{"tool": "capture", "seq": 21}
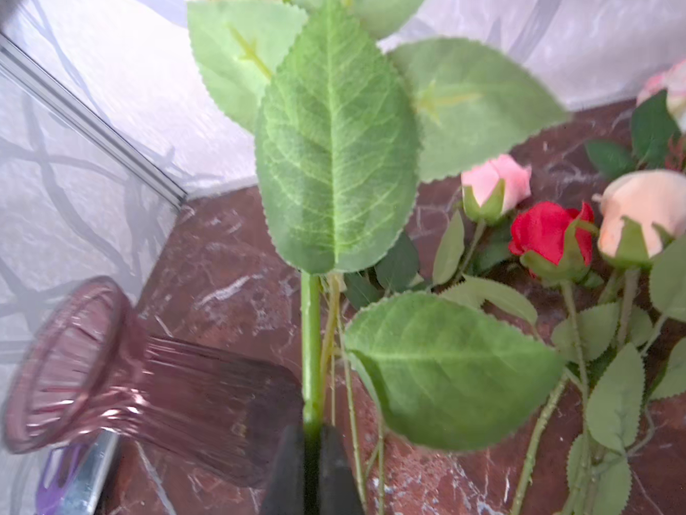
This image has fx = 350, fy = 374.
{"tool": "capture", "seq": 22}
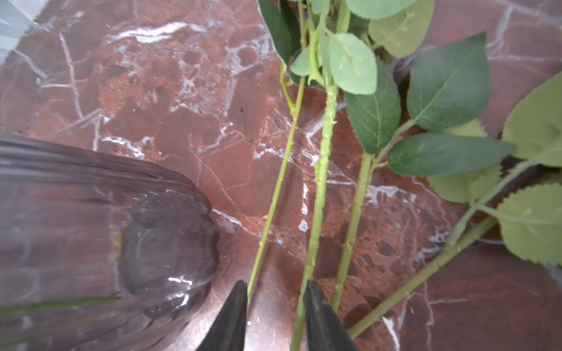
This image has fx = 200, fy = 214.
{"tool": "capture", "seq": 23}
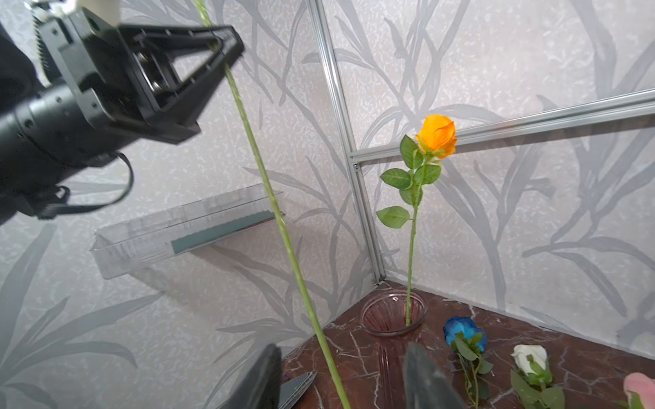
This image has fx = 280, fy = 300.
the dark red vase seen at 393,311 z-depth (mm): 420
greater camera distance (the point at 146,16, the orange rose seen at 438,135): point at 146,16
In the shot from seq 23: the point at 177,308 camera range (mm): 648
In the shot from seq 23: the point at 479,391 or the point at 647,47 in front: point at 647,47
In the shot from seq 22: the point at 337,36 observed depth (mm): 93
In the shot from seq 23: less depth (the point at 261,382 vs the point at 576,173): point at 261,382
